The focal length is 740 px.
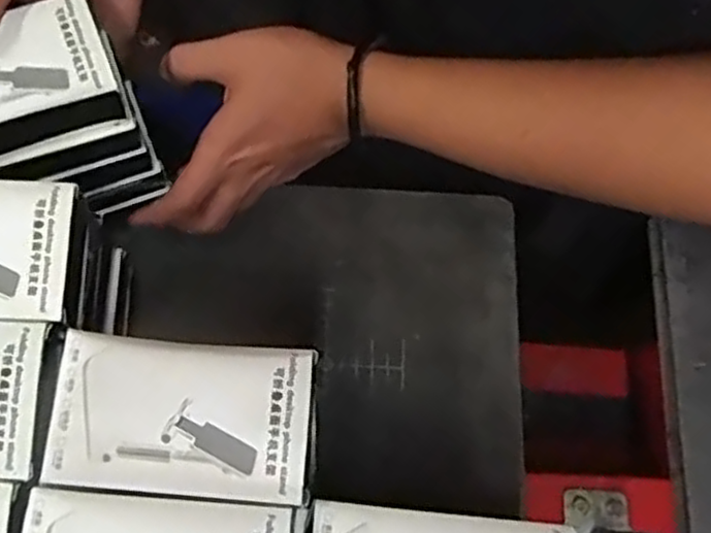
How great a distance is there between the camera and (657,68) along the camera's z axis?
33.1 cm

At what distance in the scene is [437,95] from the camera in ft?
1.204

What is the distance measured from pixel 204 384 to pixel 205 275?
0.525 feet

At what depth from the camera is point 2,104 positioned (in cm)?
35.5

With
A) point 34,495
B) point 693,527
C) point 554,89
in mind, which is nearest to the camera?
point 34,495

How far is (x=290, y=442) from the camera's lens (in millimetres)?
319

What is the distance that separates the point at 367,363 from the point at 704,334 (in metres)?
0.222

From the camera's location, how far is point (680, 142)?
32.2 cm

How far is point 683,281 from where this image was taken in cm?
52.1

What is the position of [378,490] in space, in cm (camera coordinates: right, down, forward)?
(1.2, 13.5, 44.4)

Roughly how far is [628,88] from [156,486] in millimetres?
268

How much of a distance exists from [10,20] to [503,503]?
0.381m

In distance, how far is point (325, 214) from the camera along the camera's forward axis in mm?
502

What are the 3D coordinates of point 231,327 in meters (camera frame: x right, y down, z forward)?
(-0.081, 0.040, 0.472)

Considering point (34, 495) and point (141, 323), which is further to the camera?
point (141, 323)

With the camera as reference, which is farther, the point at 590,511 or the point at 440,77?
the point at 590,511

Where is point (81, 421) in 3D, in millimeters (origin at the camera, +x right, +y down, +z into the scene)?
(-121, 68, 315)

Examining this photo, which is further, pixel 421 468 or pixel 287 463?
pixel 421 468

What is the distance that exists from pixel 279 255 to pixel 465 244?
12.8cm

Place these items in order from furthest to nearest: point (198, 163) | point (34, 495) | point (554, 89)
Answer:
point (198, 163) > point (554, 89) > point (34, 495)

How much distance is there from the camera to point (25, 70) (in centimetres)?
36.1

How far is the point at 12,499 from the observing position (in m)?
0.300

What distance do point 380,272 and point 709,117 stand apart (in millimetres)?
233
